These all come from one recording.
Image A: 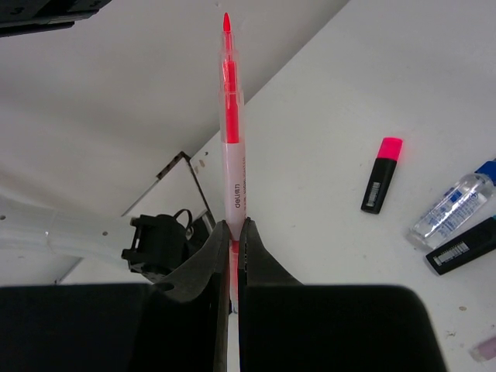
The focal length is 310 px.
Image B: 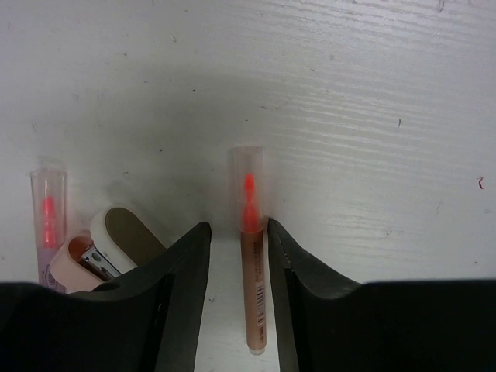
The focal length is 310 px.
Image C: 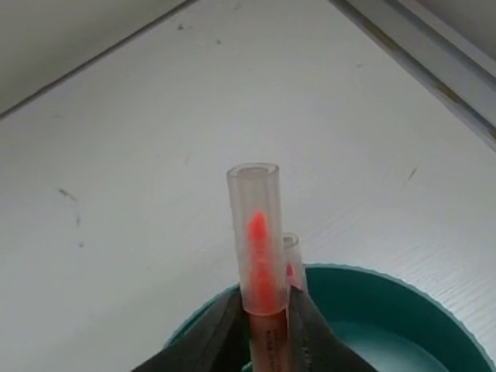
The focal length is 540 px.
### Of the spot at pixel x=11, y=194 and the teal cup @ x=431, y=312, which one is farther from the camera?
The spot at pixel x=11, y=194.

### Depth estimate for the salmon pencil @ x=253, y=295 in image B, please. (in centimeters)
About 15.6 cm.

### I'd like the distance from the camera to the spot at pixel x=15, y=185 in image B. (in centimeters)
About 14.7 cm.

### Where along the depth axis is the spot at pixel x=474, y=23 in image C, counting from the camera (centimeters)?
About 41.3 cm.

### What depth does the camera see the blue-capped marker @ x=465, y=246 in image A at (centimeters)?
About 29.8 cm.

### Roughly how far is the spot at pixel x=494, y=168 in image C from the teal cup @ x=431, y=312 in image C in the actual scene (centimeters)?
About 15.8 cm.

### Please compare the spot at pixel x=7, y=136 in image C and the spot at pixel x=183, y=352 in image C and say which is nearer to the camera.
The spot at pixel x=183, y=352 in image C.

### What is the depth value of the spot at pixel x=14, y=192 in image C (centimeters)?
About 43.4 cm.

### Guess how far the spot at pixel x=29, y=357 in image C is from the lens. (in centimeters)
About 34.9 cm.

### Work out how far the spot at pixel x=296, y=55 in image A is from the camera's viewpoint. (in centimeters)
About 64.0 cm.

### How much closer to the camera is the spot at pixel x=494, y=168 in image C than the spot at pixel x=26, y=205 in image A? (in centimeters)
7.0 cm.

